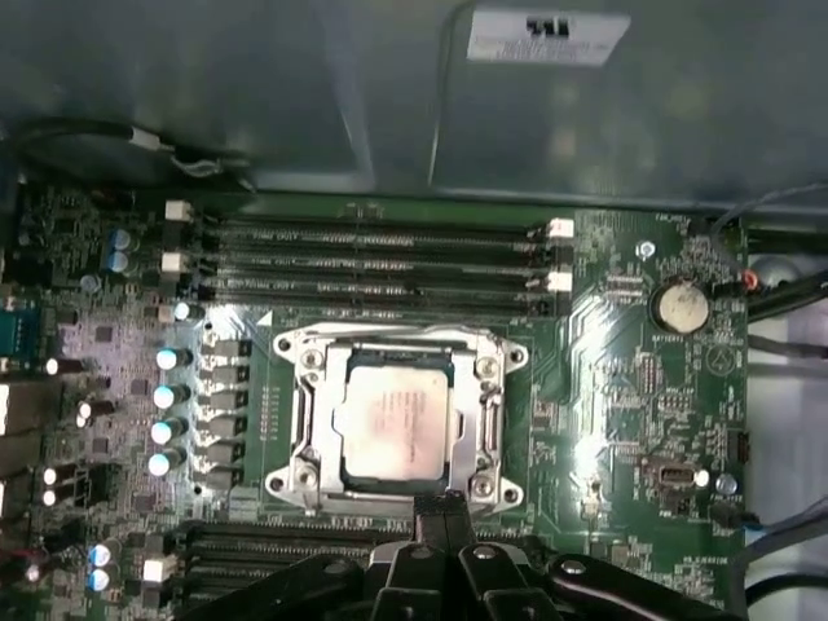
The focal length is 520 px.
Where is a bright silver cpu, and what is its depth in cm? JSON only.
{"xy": [397, 404], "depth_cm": 19.9}
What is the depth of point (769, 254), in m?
0.229
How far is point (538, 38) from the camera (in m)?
0.103
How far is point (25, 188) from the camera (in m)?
0.210
